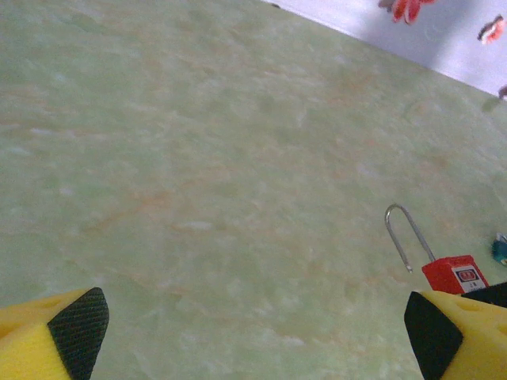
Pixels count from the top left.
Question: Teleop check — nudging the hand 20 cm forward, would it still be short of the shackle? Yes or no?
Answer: Yes

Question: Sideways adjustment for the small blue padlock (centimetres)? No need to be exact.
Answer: Right: 29 cm

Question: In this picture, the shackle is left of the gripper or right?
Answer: Right

